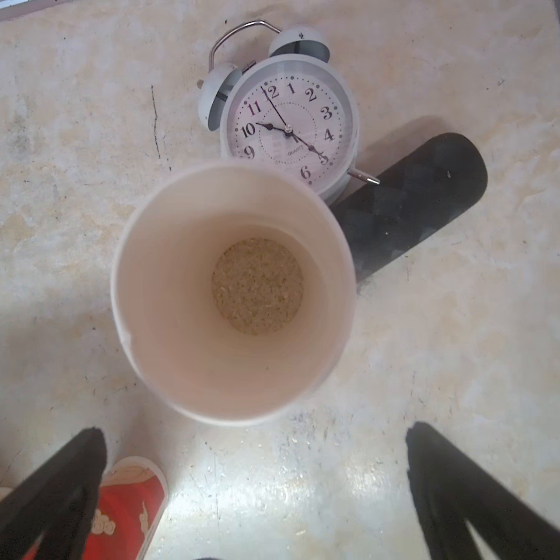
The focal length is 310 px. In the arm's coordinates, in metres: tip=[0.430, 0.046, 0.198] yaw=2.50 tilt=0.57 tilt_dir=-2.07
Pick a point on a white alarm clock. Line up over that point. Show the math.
White alarm clock: at (281, 108)
Where the gripper would land: (257, 435)
Offset right in the picture ≈ 0.008 m
Offset up in the picture ≈ 0.183 m
Picture right, in the arm's axes = (cos(yaw), sin(yaw)) = (cos(2.50), sin(2.50)) = (-0.801, 0.598)
Picture up, in the arm's axes = (-sin(yaw), cos(yaw)) = (-0.598, -0.801)
Move = offset right * picture right + offset up * picture up = 0.008 * (-0.801, 0.598) + 0.183 * (-0.598, -0.801) = (-0.116, -0.142) m
Goal = tip + move = (0.430, 0.046) + (-0.116, -0.142) = (0.314, -0.096) m
Length of the move = sqrt((-0.116)^2 + (-0.142)^2) = 0.183 m
Lined up already (within 0.02 m)? 0.183 >= 0.02, so no
